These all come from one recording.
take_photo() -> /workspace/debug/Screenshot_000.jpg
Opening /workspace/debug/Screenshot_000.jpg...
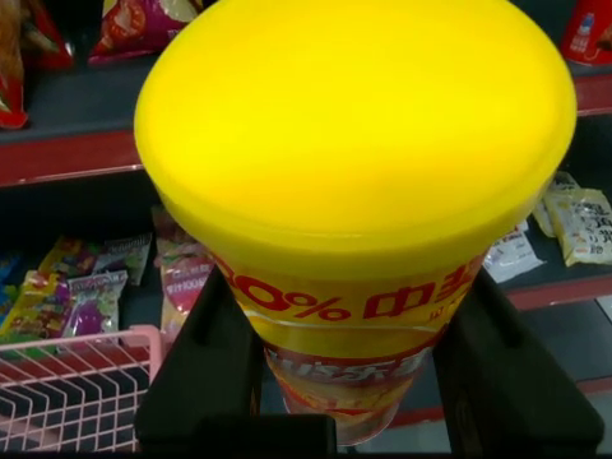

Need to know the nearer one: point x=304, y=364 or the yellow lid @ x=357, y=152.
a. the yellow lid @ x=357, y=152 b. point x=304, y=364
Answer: a
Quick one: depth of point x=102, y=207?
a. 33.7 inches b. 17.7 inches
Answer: a
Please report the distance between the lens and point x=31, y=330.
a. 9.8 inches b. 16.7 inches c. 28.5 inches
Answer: c
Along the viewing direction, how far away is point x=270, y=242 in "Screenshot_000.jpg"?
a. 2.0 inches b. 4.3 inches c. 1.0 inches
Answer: a
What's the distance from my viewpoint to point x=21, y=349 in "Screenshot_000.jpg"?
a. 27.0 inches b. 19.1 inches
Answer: b
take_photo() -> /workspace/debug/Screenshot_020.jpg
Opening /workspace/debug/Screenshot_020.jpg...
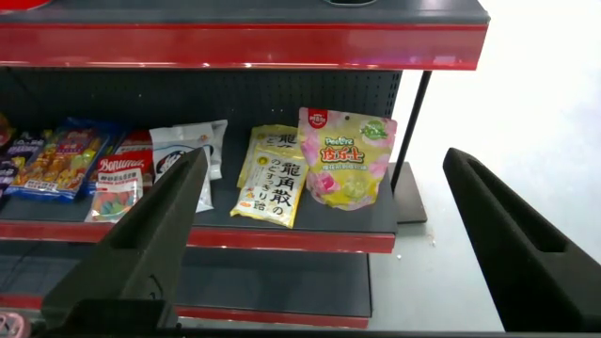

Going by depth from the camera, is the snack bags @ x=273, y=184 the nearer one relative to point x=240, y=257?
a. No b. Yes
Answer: b
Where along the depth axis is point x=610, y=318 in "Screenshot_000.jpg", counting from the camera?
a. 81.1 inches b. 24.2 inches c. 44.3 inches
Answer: c
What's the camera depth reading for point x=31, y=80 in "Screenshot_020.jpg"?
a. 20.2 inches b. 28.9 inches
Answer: b
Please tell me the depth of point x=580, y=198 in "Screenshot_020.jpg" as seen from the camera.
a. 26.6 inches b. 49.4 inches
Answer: b
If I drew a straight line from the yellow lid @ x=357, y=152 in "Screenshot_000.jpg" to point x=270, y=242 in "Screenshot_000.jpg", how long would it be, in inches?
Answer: 0.7 inches
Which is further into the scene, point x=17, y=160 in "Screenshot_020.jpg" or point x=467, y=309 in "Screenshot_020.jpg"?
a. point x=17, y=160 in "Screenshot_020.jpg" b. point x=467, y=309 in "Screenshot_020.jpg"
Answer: b
